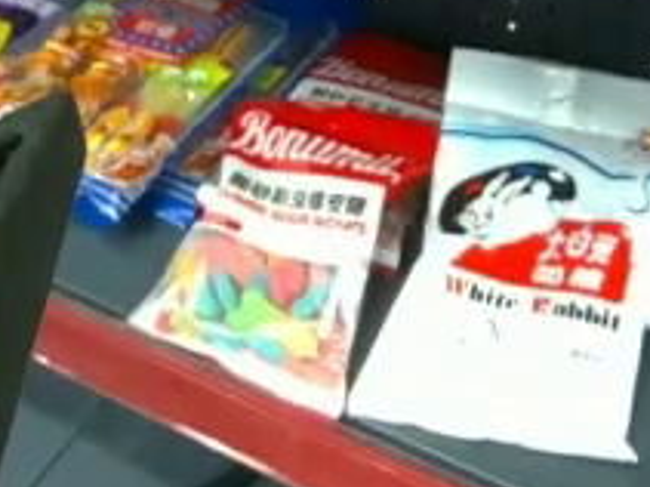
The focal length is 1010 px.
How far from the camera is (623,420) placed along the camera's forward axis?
47.8cm

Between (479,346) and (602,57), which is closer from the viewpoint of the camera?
(479,346)

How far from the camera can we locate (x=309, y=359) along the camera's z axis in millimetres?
510

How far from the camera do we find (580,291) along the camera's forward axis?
1.622ft

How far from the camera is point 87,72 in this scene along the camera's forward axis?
643 millimetres

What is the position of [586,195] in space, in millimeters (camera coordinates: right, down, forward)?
(137, -25, 524)

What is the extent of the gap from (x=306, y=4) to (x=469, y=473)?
0.345 metres

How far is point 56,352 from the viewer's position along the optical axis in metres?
0.582

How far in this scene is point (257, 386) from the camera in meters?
0.516

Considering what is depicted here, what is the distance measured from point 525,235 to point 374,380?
10.5 cm

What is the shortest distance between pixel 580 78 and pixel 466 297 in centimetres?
14.6

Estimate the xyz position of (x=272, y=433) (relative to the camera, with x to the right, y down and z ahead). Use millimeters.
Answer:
(-24, 94, 520)

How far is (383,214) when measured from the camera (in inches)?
20.91

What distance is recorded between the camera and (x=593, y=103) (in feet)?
1.826

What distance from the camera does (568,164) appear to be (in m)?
0.536

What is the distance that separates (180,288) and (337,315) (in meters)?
0.088

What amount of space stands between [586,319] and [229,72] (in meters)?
0.277

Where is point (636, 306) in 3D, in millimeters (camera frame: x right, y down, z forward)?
(152, 31, 490)

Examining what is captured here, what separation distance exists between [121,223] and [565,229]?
25.2cm
